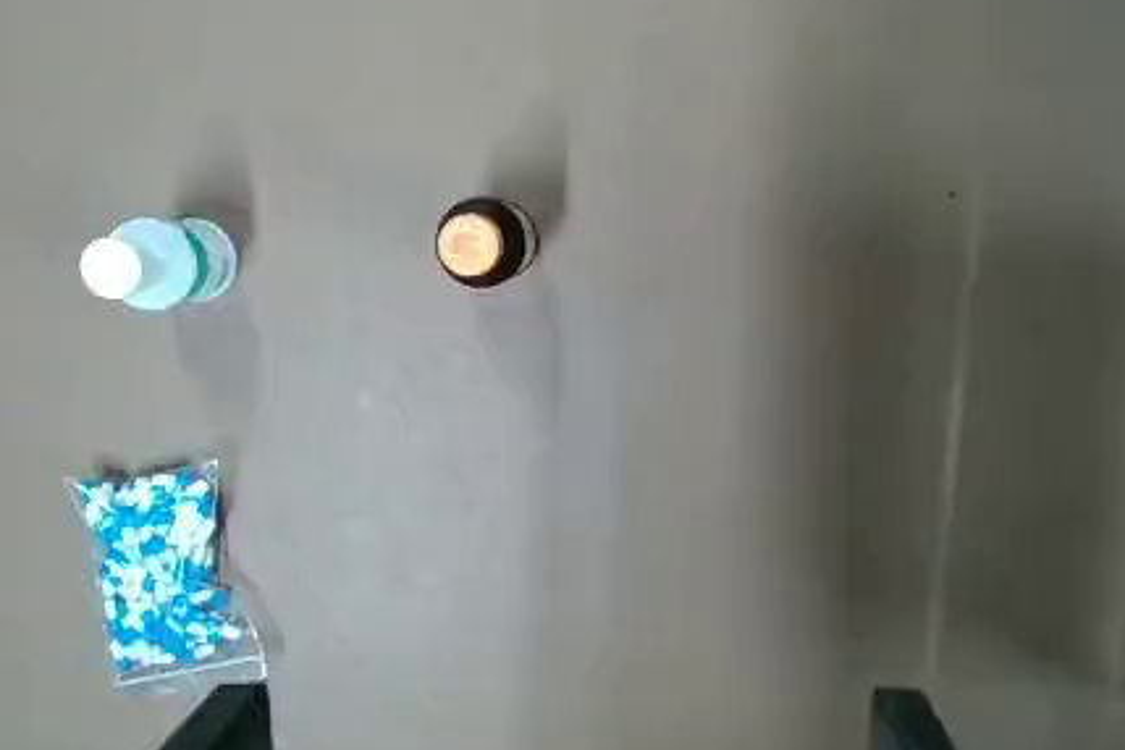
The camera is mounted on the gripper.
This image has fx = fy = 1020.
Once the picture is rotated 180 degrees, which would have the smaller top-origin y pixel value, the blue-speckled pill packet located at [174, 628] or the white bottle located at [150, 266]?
the blue-speckled pill packet
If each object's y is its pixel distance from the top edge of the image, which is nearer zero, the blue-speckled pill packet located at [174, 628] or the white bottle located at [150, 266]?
the white bottle
